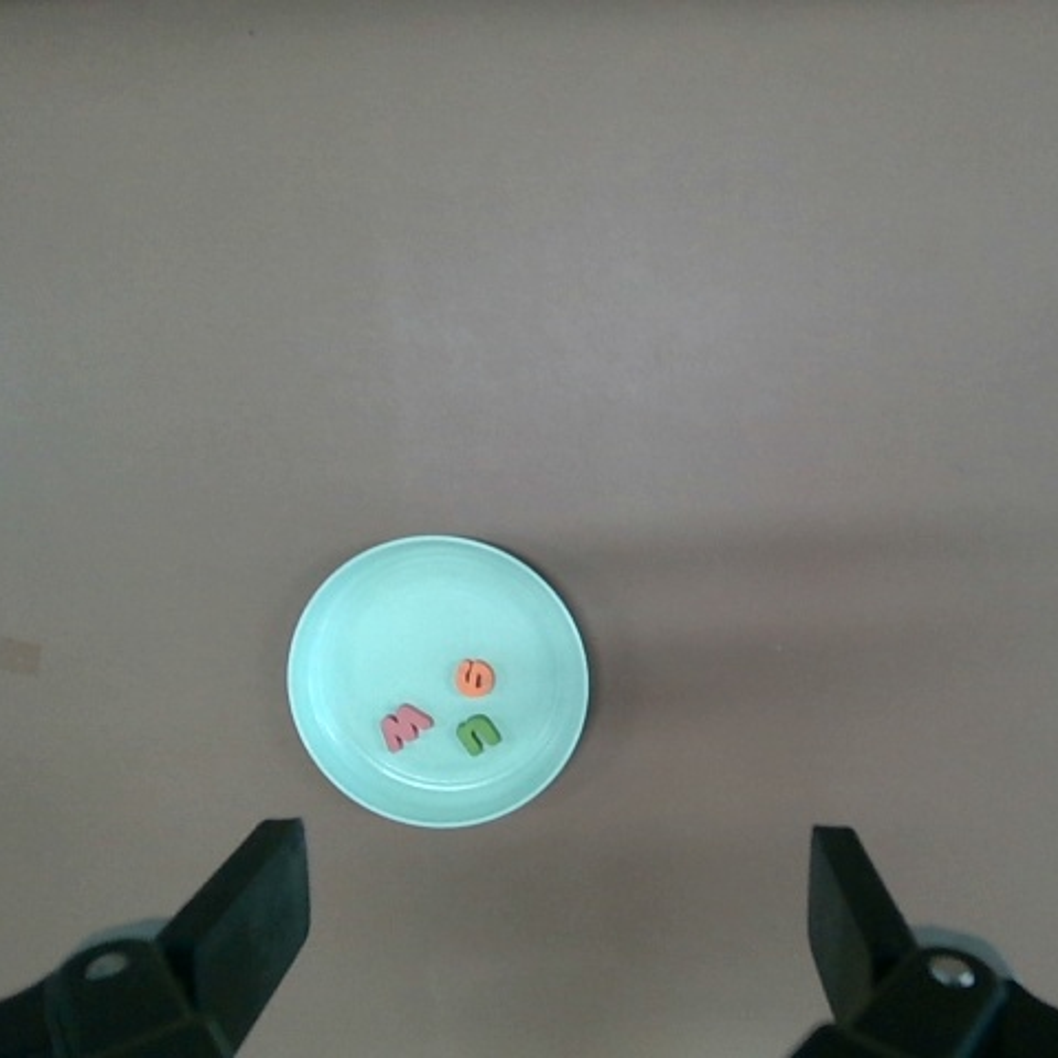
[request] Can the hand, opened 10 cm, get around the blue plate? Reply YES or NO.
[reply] NO
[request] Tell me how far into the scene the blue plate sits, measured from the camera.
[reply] 58.0 cm
